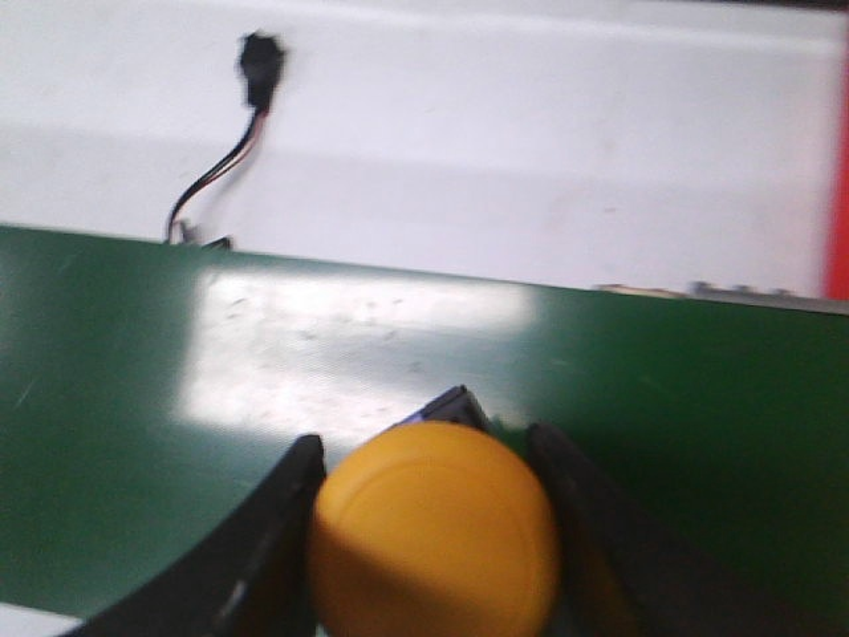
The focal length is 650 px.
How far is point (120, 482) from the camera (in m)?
0.26
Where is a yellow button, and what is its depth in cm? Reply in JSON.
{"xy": [434, 534], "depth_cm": 8.6}
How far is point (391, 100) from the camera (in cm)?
35.4
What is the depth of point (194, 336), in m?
0.27
